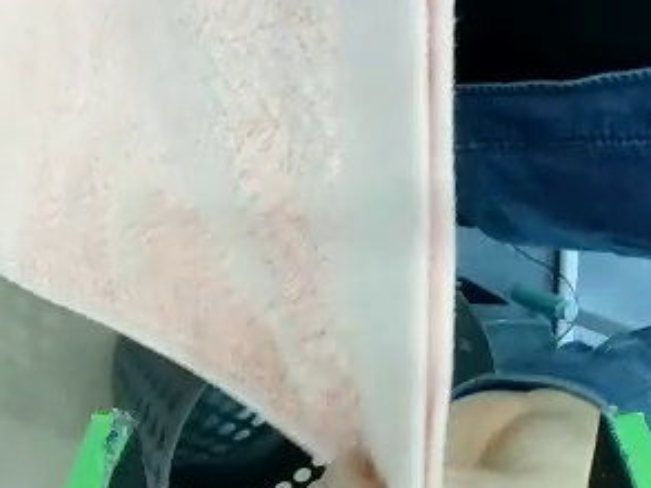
The point at column 527, row 220 is farther from the camera than the point at column 596, row 154 by 89 mm.
When the point at column 285, row 455 and the point at column 587, row 49 are compared by distance to the camera, the closer is the point at column 587, row 49.
Relative to the camera, the point at column 487, row 136 sits at a depth of 582 mm.
The 3D distance between the point at column 527, row 220 and the point at column 496, row 200 comes to 29 mm.
The point at column 596, row 154 lies at a distance from the point at column 487, row 136 of about 93 mm.
